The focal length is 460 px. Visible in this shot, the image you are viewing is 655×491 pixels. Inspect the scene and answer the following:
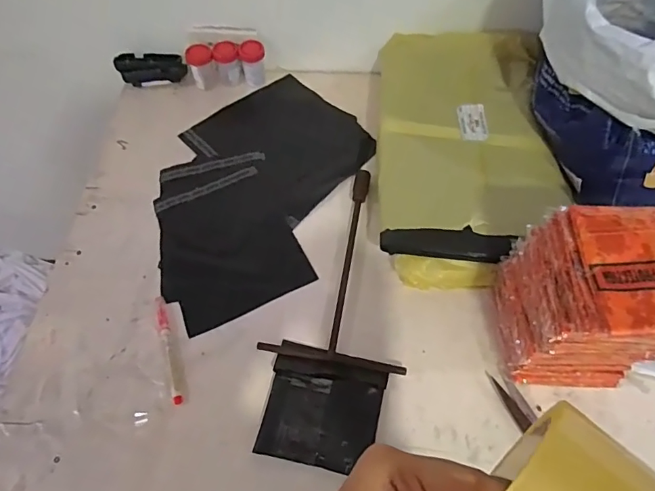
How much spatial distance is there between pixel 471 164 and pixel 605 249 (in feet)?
0.890

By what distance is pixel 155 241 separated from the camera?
65.6 centimetres

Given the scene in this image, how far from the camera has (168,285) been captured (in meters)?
0.625

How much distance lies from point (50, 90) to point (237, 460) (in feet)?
4.659

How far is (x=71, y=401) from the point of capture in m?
0.547

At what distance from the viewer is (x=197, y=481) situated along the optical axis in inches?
19.55

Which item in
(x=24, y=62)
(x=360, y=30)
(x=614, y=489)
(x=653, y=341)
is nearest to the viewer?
(x=614, y=489)

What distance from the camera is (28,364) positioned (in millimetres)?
574

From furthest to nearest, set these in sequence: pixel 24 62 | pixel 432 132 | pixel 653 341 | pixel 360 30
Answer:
pixel 24 62 > pixel 360 30 > pixel 432 132 > pixel 653 341

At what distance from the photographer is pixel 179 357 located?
1.861 feet

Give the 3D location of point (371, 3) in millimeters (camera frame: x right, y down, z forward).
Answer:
(73, -399, 760)

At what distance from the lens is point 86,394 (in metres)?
0.544

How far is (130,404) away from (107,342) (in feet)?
0.297

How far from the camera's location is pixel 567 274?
43.0cm

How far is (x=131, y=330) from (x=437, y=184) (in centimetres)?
45.1

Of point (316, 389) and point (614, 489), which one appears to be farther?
point (316, 389)

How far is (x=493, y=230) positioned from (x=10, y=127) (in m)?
1.477

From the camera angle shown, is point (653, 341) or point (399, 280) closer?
point (653, 341)

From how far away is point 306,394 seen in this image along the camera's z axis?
1.749 ft

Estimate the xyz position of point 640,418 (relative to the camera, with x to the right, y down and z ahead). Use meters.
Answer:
(0.366, 0.203, 0.540)

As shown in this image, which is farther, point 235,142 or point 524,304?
point 235,142

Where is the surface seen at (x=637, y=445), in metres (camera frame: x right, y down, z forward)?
(0.353, 0.228, 0.526)

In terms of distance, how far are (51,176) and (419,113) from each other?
1.437 m
